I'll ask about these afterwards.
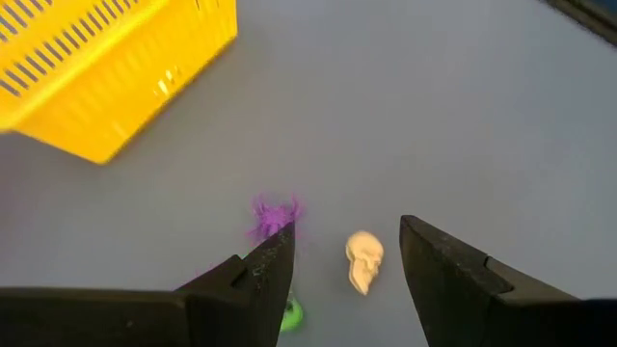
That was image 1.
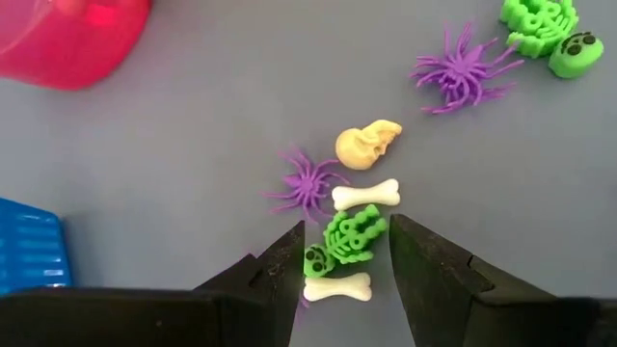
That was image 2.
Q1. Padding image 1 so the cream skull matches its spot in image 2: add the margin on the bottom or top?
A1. bottom

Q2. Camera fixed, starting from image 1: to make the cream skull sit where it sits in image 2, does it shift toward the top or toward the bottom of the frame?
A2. toward the top

